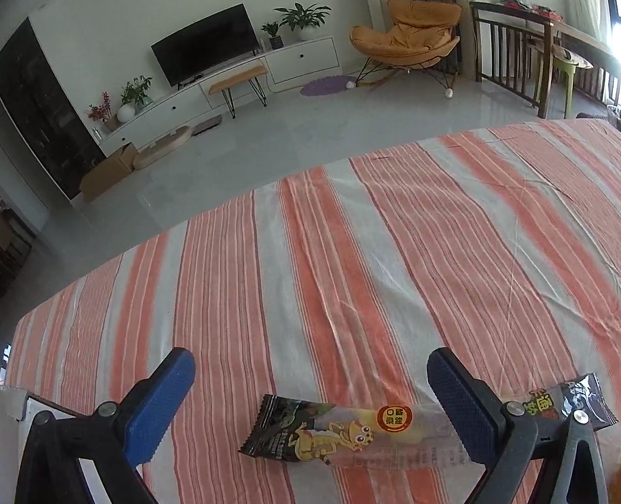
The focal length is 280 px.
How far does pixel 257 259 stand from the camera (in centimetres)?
22.1

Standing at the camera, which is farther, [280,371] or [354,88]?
[354,88]

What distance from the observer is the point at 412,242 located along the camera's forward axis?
193 millimetres

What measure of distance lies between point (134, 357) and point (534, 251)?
0.34 m

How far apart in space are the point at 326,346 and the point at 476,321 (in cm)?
9.6

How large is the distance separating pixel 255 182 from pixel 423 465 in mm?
1293

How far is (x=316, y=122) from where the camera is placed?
4.997 feet

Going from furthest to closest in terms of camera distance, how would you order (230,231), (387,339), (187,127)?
(187,127)
(230,231)
(387,339)

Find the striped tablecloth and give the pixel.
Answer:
[351,276]

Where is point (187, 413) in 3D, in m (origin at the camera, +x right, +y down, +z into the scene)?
(-0.084, 0.109, 0.151)

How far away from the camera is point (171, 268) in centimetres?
24.6

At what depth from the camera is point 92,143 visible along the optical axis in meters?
1.89

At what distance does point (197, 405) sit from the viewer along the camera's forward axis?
0.502 feet

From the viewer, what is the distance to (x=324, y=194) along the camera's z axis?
25.1 centimetres

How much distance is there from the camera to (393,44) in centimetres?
133.6

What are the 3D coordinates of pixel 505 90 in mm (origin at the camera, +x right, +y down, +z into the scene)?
(1442, -1232, 1396)

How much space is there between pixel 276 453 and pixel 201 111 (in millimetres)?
2514

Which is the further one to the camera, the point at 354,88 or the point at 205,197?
the point at 354,88
